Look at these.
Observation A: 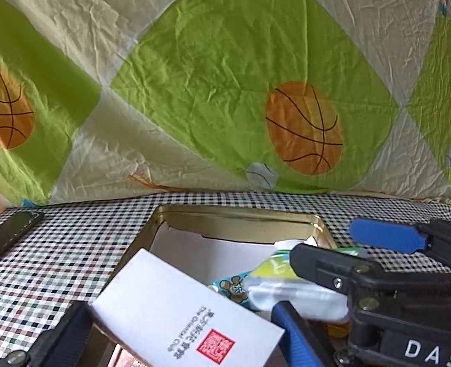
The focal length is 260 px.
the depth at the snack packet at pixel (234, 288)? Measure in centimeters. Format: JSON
{"value_cm": 18.9}
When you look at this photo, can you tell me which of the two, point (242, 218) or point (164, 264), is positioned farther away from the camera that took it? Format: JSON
{"value": "point (242, 218)"}
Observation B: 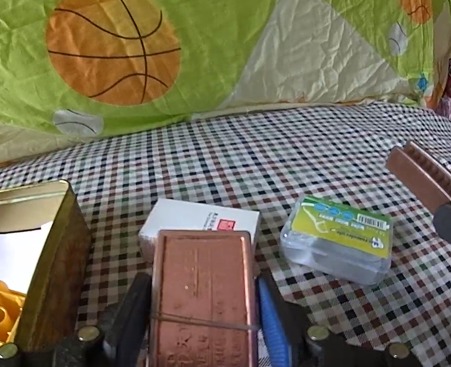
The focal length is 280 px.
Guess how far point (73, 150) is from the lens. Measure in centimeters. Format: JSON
{"value_cm": 33.8}
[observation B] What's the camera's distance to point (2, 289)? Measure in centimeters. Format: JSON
{"value_cm": 10.5}
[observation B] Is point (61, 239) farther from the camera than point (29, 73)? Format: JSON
{"value": false}
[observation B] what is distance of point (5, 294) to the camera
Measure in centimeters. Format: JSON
{"value_cm": 10.3}
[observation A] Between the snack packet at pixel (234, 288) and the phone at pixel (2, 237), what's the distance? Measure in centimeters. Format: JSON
{"value_cm": 34.9}
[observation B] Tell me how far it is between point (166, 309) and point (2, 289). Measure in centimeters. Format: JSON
{"value_cm": 9.5}
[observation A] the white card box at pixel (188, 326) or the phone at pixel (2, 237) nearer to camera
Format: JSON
{"value": "white card box"}
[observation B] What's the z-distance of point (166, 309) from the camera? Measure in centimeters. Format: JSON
{"value_cm": 9.7}
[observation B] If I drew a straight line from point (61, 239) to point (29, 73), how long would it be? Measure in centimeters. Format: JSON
{"value_cm": 23.0}
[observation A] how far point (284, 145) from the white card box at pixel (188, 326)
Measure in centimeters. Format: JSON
{"value_cm": 36.7}
